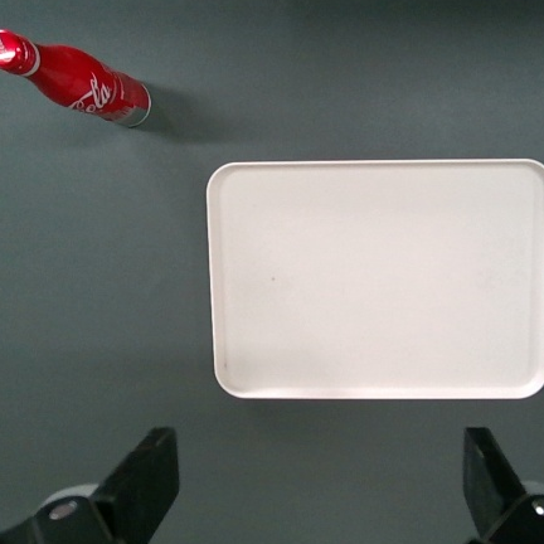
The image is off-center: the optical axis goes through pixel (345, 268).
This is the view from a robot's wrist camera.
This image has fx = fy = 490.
Give the position of the bottle in the camera frame (x right, y down, z forward), in millimetres. -> (-231, -162, 399)
